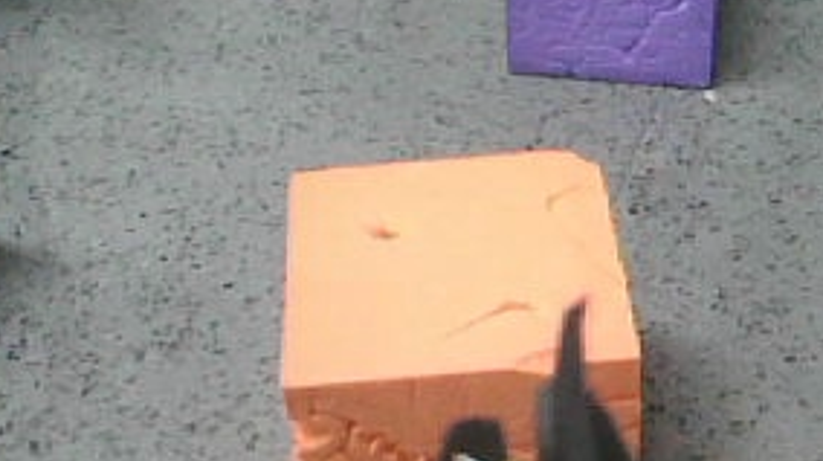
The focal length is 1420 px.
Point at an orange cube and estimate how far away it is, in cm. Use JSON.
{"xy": [436, 273], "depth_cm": 26.6}
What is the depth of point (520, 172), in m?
0.289
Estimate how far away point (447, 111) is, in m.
0.405
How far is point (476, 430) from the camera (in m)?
0.108
